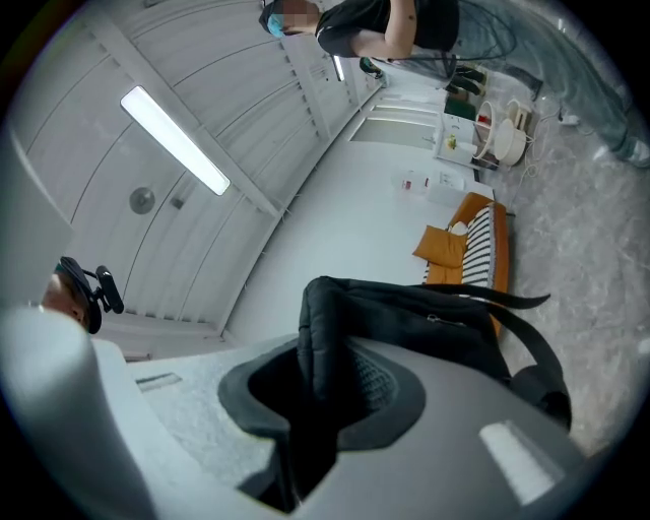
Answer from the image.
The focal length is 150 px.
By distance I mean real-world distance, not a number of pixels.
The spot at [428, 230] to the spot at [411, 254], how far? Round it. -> Just about 0.4 metres.
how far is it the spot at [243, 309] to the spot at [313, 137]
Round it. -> Somewhere around 3.5 metres.
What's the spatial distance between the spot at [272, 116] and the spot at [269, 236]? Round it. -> ~1.9 metres
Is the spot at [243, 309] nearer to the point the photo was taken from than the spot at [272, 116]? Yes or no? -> no
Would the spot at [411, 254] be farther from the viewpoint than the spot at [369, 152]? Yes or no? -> no
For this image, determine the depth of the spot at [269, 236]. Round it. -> Looks like 2.5 metres.
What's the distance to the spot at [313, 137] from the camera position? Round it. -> 2.6 metres, roughly.
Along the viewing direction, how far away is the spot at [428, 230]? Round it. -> 1.7 metres from the camera.
